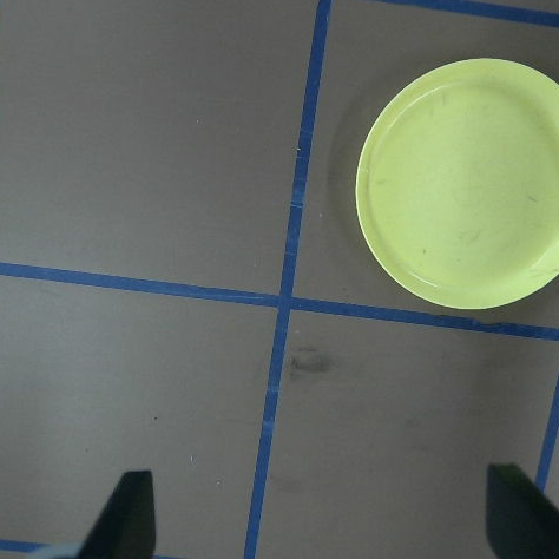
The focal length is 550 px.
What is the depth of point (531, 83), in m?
0.404
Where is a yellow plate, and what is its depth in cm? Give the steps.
Location: (478, 176)
Opposite edges: (478, 59), (478, 307)
Size in pixels = 307 - 59 = 248 px
Real size: about 18.8 cm
Depth = focal length * real size / size in pixels = 550 * 18.8 / 248 = 41.7 cm
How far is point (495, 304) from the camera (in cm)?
43.2
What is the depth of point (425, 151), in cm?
42.1
